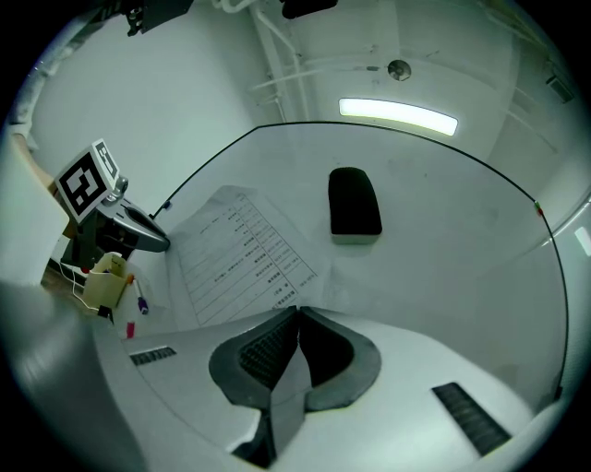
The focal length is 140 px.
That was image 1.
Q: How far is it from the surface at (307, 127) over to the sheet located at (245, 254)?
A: approx. 36.6 centimetres
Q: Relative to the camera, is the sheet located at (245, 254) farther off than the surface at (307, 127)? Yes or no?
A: no
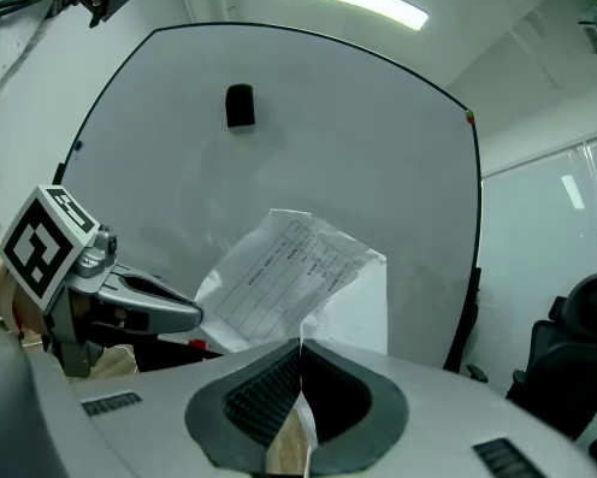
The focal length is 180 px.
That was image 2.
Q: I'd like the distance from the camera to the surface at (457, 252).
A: approx. 36.9 centimetres
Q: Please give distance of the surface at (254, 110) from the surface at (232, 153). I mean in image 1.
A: approx. 170.2 centimetres
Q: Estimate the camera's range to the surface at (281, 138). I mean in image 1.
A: approx. 30.6 centimetres
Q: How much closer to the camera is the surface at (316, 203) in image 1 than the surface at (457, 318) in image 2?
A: 19.3 centimetres
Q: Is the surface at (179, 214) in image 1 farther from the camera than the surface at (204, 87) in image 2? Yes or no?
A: no
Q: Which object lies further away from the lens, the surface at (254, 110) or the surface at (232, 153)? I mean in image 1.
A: the surface at (254, 110)
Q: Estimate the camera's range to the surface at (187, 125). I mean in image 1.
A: approx. 87.8 centimetres
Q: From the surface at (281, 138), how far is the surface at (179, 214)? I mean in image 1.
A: approx. 29.2 centimetres
